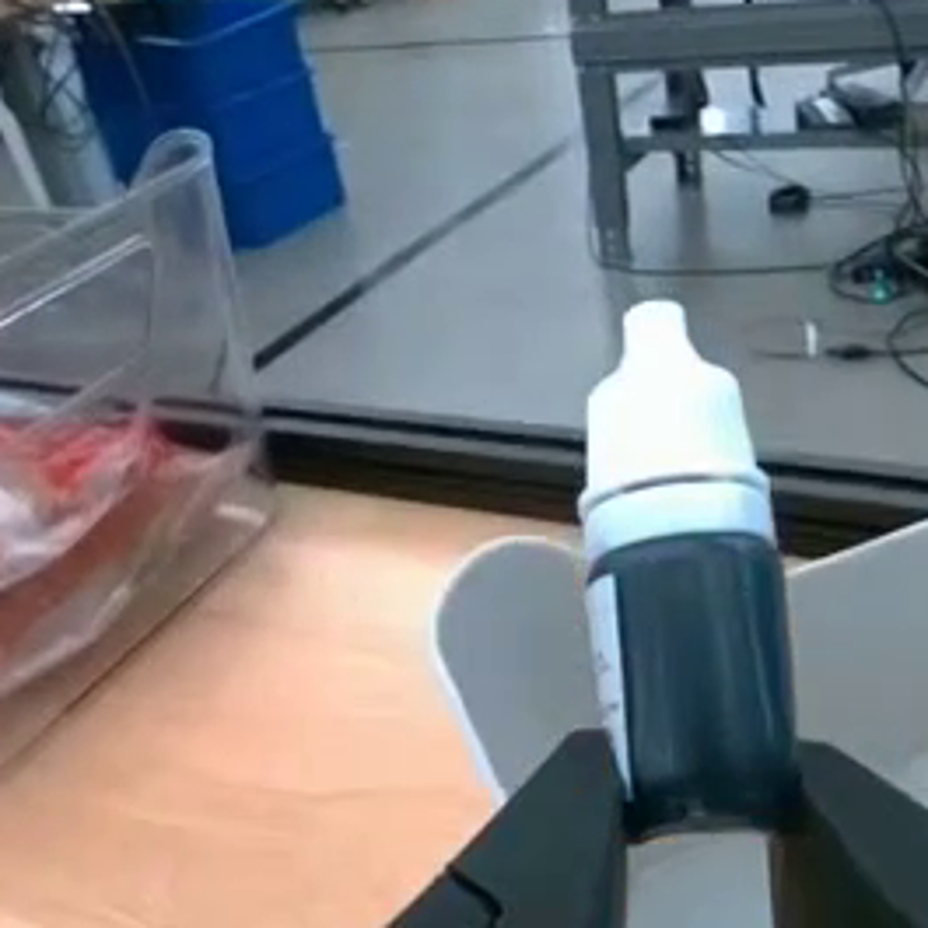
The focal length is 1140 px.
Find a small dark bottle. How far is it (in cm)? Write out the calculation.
Position in the image: (681, 530)
Edges: (589, 574), (778, 560)
Span in the image = √((778 - 589)² + (574 - 560)²) = 190 px
Physical span ≈ 1.7 cm
Distance from the camera = focal length · physical span / span in the image = 1140 · 1.7 / 190 = 10.2 cm
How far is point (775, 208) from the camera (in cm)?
285.6
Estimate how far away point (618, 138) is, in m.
2.65
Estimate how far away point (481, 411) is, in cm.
221.9
